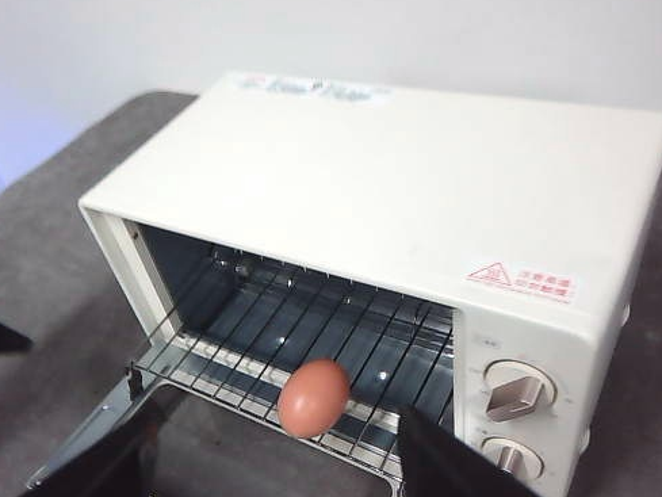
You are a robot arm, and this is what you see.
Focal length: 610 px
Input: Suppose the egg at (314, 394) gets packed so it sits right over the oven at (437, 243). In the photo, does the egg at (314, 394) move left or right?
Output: right
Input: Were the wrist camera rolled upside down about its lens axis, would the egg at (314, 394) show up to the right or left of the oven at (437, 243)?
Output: right
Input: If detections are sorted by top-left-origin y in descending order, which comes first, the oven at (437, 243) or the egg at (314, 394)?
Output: the egg
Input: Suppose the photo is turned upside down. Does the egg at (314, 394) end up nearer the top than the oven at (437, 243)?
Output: yes
